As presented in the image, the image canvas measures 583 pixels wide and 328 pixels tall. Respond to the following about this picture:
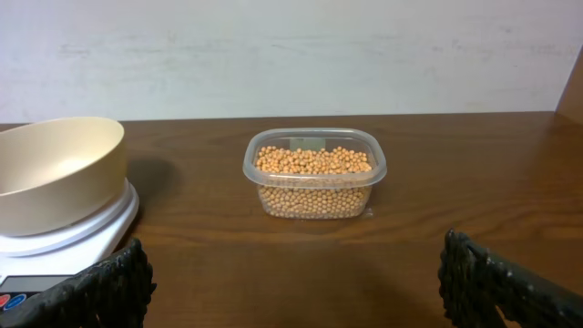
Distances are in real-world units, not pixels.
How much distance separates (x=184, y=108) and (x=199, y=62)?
103 mm

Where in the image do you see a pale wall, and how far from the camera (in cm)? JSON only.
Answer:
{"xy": [291, 55], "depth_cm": 55.7}

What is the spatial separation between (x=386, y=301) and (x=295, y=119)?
40.9 centimetres

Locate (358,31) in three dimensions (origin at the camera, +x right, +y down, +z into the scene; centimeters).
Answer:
(12.7, -23.9, 53.7)

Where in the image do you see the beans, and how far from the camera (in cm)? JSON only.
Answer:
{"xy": [315, 163], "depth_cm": 36.8}

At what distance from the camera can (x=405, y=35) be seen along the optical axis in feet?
1.779

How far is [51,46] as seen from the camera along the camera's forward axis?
0.538 m

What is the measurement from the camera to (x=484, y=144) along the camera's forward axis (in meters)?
0.501

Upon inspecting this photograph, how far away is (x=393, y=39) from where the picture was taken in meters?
0.546

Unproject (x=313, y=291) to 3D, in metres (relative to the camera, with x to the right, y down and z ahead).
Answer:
(0.023, 0.119, 0.273)

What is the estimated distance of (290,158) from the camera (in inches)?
14.52

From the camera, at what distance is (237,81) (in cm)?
58.0

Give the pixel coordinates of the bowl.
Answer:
(57, 173)

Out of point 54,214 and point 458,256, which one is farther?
point 54,214

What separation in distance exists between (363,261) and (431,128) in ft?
1.194

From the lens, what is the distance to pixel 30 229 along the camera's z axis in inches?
10.41

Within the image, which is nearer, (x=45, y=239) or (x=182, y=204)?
(x=45, y=239)

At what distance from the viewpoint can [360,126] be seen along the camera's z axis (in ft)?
1.884

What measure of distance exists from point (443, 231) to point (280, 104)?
39.0cm
